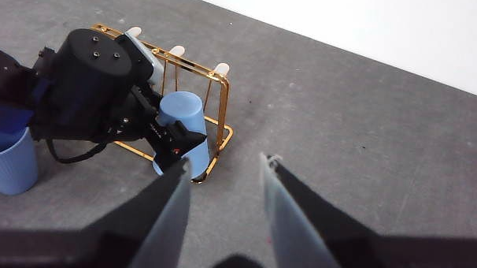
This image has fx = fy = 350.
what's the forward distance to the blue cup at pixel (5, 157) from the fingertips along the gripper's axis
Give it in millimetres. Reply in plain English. 262 mm from the fingertips.
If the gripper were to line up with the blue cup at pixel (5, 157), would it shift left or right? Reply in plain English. The answer is left.
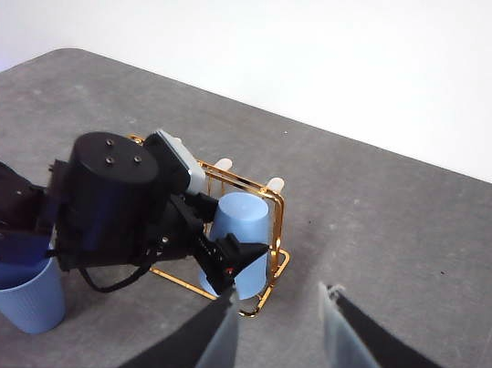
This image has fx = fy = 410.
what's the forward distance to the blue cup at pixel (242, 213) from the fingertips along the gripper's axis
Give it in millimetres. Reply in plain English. 251 mm from the fingertips.
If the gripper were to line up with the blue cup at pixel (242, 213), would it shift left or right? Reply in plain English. The answer is left.
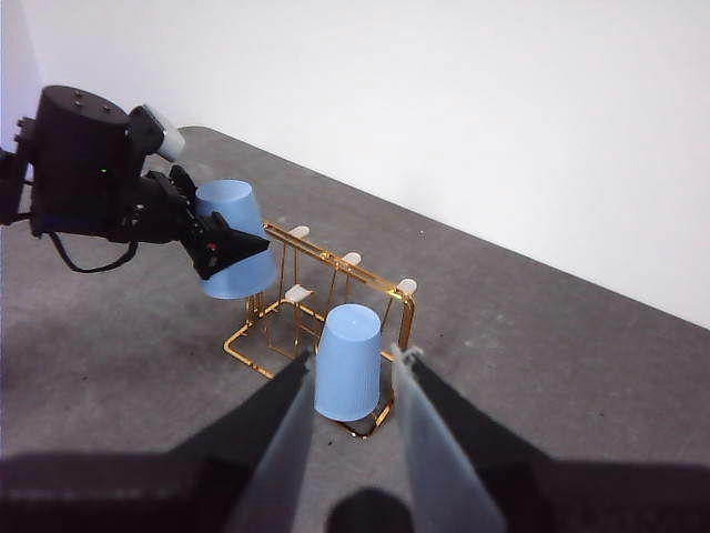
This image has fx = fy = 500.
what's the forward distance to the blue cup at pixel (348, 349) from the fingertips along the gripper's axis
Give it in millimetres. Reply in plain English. 310 mm from the fingertips.
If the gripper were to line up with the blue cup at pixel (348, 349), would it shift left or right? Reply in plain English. The answer is left.
